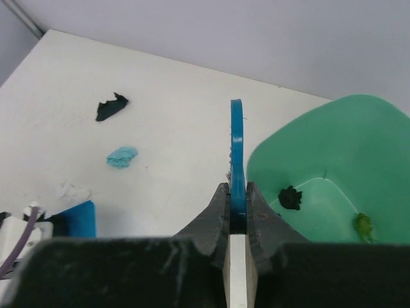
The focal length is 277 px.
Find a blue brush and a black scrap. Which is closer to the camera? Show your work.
Blue brush: pixel (236, 147), depth ≈ 12.8 cm
Black scrap: pixel (289, 197), depth ≈ 52.2 cm
Comparison: 12.8 < 52.2
Closer to the camera: blue brush
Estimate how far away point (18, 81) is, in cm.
71.8
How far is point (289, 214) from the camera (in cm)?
52.7
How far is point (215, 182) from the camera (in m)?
0.57
